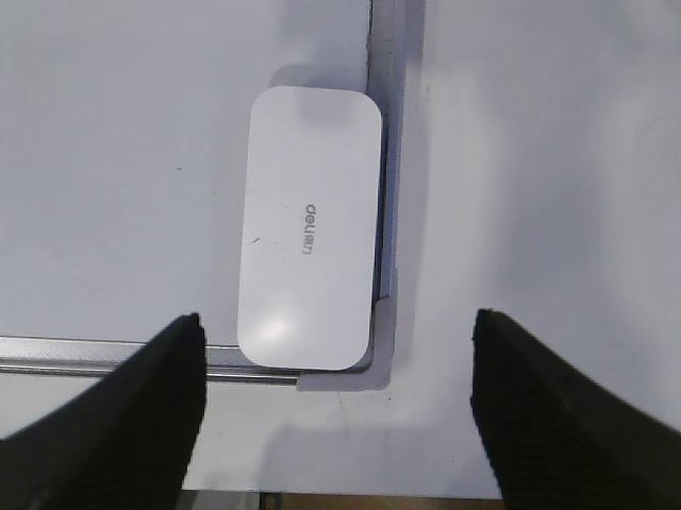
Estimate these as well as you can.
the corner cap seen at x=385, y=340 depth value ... 26.8 cm.
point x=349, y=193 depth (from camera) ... 24.1 cm.
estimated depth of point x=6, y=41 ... 26.2 cm.
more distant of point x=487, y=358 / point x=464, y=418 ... Point x=464, y=418.
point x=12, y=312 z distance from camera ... 26.5 cm.
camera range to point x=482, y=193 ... 28.6 cm.
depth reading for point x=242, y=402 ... 28.1 cm.
